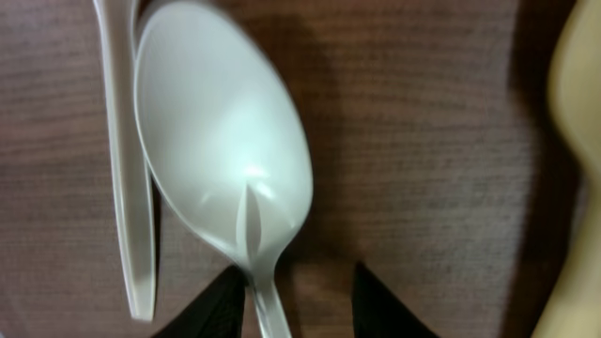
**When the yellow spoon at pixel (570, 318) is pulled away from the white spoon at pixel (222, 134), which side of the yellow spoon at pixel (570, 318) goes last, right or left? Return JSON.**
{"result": "left"}

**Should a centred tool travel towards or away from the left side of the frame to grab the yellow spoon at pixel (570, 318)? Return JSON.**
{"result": "away from"}

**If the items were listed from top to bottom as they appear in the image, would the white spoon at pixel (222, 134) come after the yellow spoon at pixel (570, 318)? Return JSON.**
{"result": "no"}

